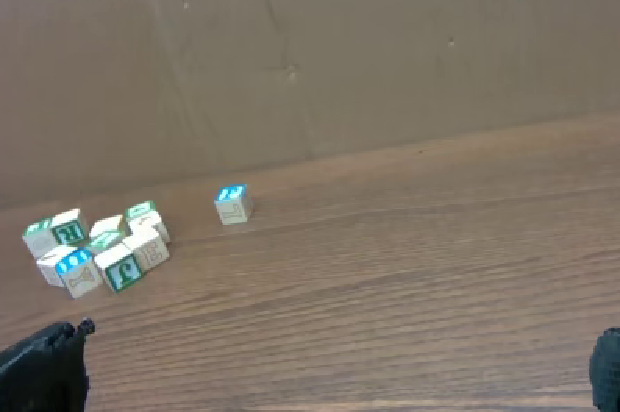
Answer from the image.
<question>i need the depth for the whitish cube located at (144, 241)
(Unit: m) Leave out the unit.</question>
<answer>0.494</answer>
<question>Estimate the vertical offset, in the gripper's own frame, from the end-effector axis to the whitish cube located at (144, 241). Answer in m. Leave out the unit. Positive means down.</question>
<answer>0.200</answer>
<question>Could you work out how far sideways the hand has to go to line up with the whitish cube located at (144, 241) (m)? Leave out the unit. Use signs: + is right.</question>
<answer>-0.203</answer>
